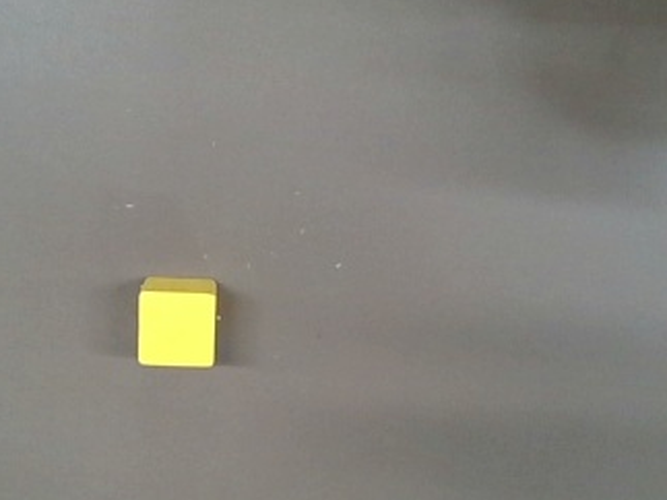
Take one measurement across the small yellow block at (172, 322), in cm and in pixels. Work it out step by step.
True span ≈ 5.0 cm
Opposite edges: (139, 322), (215, 322)
Span in the image = 215 − 139 = 76 px
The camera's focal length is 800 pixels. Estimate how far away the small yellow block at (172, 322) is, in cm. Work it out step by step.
Depth = focal length × true span ÷ span in the image = 800 × 5.0 ÷ 76 = 52.6 cm
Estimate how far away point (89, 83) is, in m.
0.541
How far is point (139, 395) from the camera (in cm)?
58.0
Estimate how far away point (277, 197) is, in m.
0.555
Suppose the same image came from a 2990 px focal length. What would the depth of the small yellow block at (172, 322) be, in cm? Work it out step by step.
Depth = focal length × true span ÷ span in the image = 2990 × 5.0 ÷ 76 = 196.7 cm
